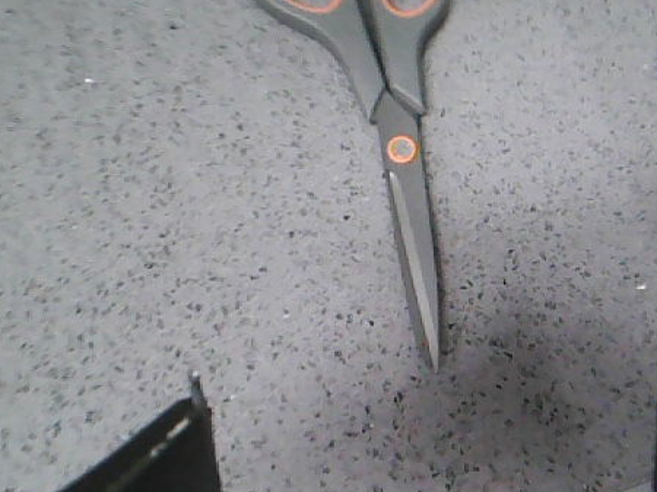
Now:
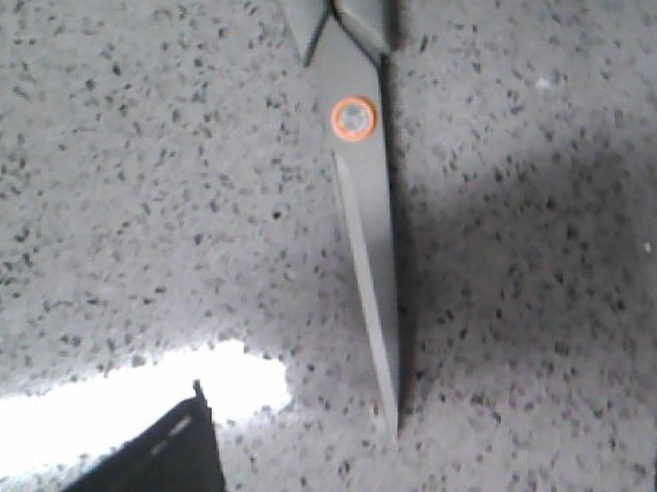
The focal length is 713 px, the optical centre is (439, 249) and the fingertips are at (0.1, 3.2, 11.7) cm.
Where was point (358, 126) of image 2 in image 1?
[406, 153]
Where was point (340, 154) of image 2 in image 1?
[394, 171]
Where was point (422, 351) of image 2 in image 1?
[451, 308]
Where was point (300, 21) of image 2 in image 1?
[367, 93]
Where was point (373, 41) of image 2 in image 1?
[413, 106]
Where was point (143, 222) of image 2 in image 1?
[253, 223]
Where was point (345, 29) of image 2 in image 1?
[395, 99]
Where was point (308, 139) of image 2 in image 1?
[368, 169]
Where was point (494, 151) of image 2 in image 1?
[492, 175]
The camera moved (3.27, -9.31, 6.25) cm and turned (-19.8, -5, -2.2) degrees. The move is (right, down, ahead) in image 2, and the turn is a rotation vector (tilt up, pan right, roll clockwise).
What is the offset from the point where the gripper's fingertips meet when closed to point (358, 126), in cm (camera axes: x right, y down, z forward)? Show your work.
Match in image 1: (406, 153)
Lens distortion: small
Without the rotation = (406, 153) rotated by (19.8, 5, 2.2) degrees = (478, -122)
Parallax in y = -122 - 126 = -248 px
Pixels from centre = -122 - 249 = -371 px
Depth = (focal length * move down - pixels from centre * move ahead) / parallax = (713 * (-9.31) - (-371) * 6.25) / (-248) = (-6638.03 - (-2318.75)) / (-248) = -4319.28 / (-248) = 17.4 cm
Right of the camera = (x - centre x) * depth / focal length = (358 - 439) * 17.4 / 713 = -2.0 cm
Down from the camera = (y - centre y) * depth / focal length = (126 - 249) * 17.4 / 713 = -3.0 cm
From the fingertips = (right, down, depth) - fingertips = (-2.0, -3.0, 17.4) - (0.1, 3.2, 11.7) = (-2.1, -6.2, 5.7) cm
Between the fingers? no
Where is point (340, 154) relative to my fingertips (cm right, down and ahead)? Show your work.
Match in image 1: (394, 171)
Lens distortion: small
Without the rotation = (394, 171) rotated by (19.8, 5, 2.2) degrees = (464, -100)
Parallax in y = -100 - 154 = -254 px
Pixels from centre = -100 - 249 = -349 px
Depth = (focal length * move down - pixels from centre * move ahead) / parallax = (713 * (-9.31) - (-349) * 6.25) / (-254) = (-6638.03 - (-2181.25)) / (-254) = -4456.78 / (-254) = 17.5 cm
Right of the camera = (x - centre x) * depth / focal length = (340 - 439) * 17.5 / 713 = -2.4 cm
Down from the camera = (y - centre y) * depth / focal length = (154 - 249) * 17.5 / 713 = -2.3 cm
From the fingertips = (right, down, depth) - fingertips = (-2.4, -2.3, 17.5) - (0.1, 3.2, 11.7) = (-2.5, -5.5, 5.8) cm
Between the fingers? no
